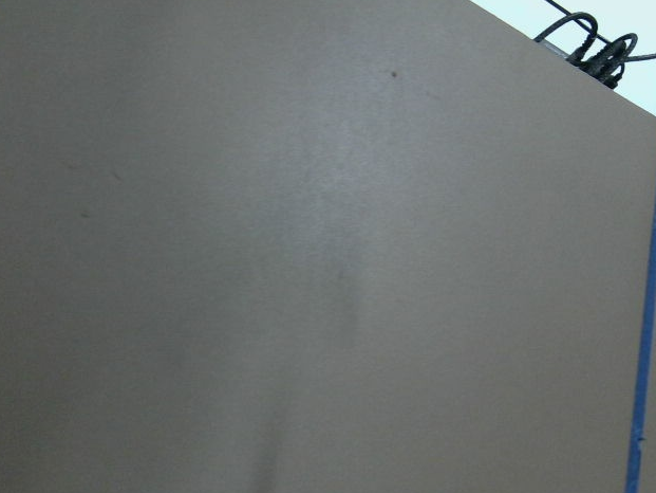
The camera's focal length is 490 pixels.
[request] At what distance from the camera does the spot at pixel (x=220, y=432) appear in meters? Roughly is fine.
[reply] Roughly 0.21 metres.
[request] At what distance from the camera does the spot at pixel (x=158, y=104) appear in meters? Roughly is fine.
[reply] Roughly 0.22 metres.
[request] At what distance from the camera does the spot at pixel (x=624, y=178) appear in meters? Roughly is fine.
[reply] Roughly 0.33 metres.
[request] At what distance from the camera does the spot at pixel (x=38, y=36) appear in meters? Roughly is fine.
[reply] Roughly 0.21 metres.
